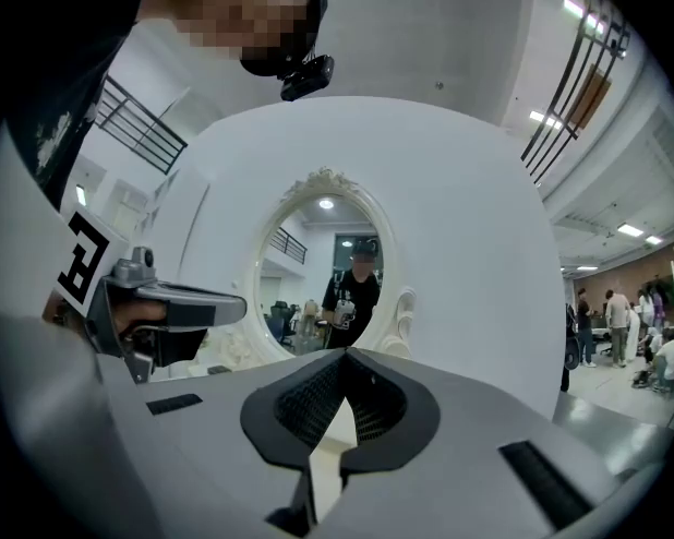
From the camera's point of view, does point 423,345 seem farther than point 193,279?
No

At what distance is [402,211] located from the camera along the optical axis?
46.0 cm

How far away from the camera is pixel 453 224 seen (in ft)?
1.357

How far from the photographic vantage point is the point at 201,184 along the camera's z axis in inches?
35.97

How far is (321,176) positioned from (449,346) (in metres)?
0.652

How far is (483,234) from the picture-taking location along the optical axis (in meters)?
0.384

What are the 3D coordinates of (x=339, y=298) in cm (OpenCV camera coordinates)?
(0.8, 8.6, 48.6)

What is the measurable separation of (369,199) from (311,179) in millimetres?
229

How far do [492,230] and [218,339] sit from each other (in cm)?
100.1

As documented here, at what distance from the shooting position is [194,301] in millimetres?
111

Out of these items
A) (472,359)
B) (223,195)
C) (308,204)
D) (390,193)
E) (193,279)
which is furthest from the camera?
(223,195)

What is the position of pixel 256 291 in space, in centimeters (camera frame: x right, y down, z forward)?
(-28.8, 8.1, 56.0)

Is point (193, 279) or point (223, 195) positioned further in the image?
point (223, 195)

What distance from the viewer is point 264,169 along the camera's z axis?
2.376 ft

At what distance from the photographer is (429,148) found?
501 mm

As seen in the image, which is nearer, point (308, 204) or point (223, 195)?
point (308, 204)

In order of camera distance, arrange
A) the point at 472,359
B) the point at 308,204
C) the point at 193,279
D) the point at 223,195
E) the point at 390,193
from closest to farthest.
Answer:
the point at 472,359 → the point at 390,193 → the point at 308,204 → the point at 193,279 → the point at 223,195

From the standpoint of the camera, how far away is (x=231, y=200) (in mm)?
750

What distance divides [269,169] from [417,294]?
0.830 metres

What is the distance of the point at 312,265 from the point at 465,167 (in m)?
0.660

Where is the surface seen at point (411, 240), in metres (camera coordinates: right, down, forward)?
(0.208, -0.081, 0.432)

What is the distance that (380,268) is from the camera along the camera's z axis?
0.456m

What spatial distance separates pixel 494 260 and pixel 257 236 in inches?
31.13
